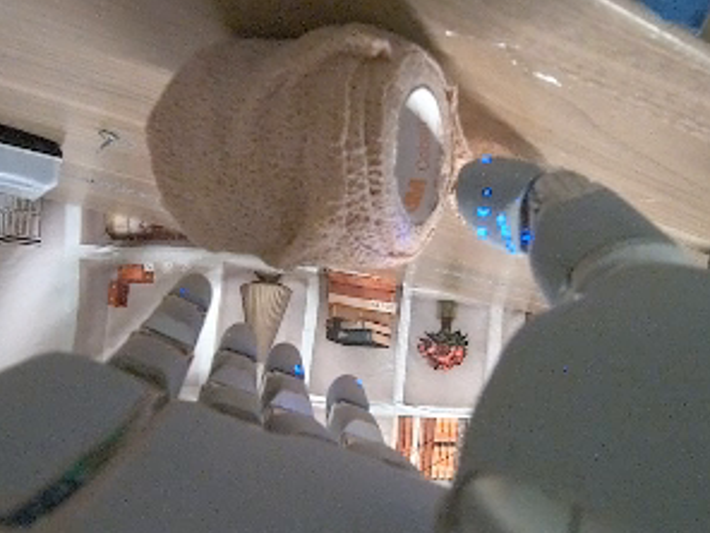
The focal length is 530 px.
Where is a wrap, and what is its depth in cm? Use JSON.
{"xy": [293, 140], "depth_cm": 12.8}
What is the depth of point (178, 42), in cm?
17.8
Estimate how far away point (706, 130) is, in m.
0.166
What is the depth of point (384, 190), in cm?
12.9
